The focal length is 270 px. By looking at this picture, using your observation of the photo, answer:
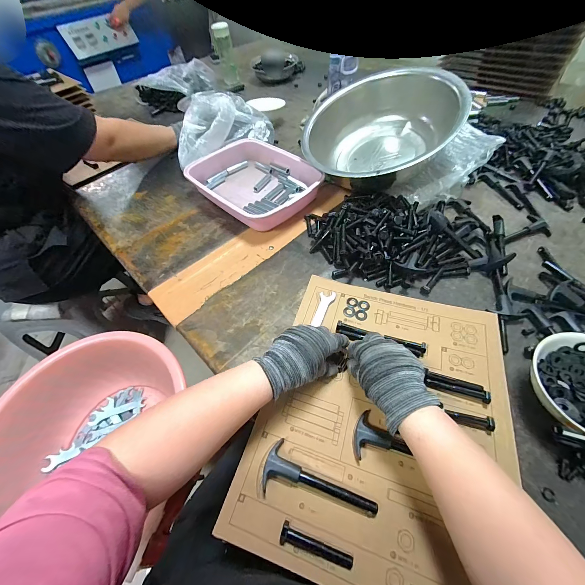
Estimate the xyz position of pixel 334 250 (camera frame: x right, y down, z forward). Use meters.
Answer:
(0.083, -0.083, 0.522)

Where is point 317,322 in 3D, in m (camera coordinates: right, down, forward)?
(0.041, 0.049, 0.435)

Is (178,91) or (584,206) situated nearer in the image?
(584,206)

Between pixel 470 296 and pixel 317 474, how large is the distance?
1.263ft

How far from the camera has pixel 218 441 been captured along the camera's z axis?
27.6 cm

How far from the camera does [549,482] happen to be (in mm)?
312

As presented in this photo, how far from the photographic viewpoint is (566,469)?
1.028ft

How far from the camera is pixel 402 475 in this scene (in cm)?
31.1

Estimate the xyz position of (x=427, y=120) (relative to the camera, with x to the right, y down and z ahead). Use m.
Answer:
(0.320, -0.407, 0.627)

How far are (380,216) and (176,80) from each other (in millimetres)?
1165

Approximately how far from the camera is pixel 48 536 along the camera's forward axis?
0.168 m

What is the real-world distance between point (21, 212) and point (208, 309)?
25.41 inches

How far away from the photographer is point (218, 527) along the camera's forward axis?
28.6 cm

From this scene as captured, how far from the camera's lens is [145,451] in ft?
0.785

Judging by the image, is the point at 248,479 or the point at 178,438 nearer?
the point at 178,438

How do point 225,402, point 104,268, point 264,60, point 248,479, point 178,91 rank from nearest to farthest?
point 225,402, point 248,479, point 104,268, point 178,91, point 264,60

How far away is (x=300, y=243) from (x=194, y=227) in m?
0.263

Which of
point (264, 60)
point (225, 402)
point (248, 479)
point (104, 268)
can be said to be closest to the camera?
point (225, 402)

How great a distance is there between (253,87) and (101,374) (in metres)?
1.408

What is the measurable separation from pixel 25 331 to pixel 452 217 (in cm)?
131.4

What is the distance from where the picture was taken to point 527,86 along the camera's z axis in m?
0.941

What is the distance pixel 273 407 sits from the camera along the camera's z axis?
0.359m

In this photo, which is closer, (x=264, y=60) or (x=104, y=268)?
(x=104, y=268)
